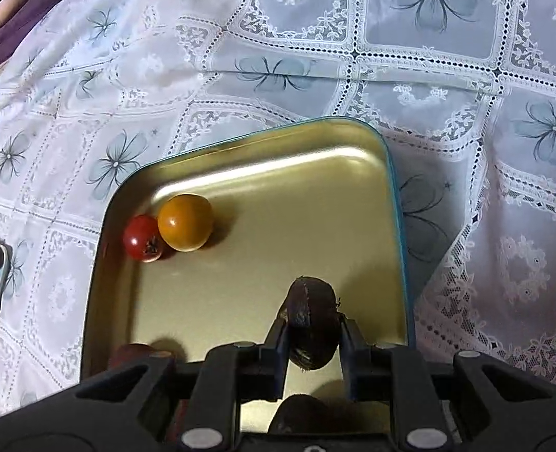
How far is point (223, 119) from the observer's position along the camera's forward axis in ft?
1.011

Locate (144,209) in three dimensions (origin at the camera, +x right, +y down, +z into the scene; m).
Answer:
(-0.107, -0.014, 0.295)

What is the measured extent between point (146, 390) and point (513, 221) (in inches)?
9.50

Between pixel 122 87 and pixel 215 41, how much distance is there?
0.132 metres

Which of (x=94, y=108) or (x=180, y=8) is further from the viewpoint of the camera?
(x=94, y=108)

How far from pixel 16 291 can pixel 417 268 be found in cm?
40.3

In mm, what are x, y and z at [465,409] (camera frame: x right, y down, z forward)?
(41, 41, 71)

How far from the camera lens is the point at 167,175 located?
0.937 ft

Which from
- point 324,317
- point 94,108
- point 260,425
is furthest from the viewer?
point 94,108

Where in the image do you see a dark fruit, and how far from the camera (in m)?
(312, 327), 0.129 m

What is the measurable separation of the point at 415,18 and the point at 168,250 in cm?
27.3

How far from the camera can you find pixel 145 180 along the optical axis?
285 mm

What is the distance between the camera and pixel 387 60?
0.304 metres

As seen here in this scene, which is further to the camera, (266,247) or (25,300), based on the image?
(25,300)

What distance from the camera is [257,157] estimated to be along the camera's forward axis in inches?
10.36

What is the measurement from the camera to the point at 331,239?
0.758ft

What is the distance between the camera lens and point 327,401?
0.191 meters

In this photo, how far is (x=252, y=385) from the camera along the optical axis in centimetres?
9.2

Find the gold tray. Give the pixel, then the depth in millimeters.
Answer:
[256,165], 267 millimeters
